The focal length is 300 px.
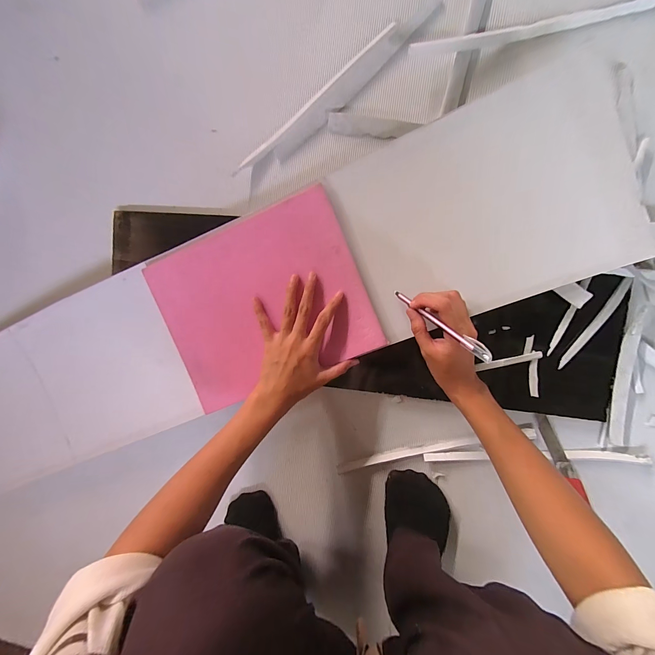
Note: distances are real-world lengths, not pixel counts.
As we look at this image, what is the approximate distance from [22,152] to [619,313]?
0.922 metres

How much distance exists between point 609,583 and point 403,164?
0.434 m

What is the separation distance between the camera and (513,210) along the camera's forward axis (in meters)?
0.348

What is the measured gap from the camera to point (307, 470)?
45.7 cm

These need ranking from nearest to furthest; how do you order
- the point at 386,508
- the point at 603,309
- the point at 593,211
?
the point at 593,211
the point at 603,309
the point at 386,508

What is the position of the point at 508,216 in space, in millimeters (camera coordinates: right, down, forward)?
(211, -129, 351)

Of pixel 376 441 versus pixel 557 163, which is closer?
pixel 557 163

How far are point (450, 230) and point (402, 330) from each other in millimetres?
134

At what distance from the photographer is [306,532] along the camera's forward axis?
0.458m

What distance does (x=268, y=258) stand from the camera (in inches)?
15.30

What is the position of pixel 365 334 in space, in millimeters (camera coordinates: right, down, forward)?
(48, 9, 382)

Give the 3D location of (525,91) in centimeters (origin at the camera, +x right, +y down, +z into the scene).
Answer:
(20.8, -24.8, 31.6)

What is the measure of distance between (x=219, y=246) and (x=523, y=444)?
0.419 m

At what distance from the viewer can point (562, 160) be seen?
1.061 feet

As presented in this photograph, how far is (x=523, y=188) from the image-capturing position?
0.340 metres

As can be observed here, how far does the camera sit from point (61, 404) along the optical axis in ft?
1.605

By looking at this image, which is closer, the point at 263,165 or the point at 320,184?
the point at 320,184

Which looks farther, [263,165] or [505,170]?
[263,165]

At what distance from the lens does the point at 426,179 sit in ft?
1.161

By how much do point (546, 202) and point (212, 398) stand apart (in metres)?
0.479

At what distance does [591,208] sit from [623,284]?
109 millimetres

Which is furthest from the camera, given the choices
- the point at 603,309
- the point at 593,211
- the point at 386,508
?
the point at 386,508

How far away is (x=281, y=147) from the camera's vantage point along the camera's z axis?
407 mm
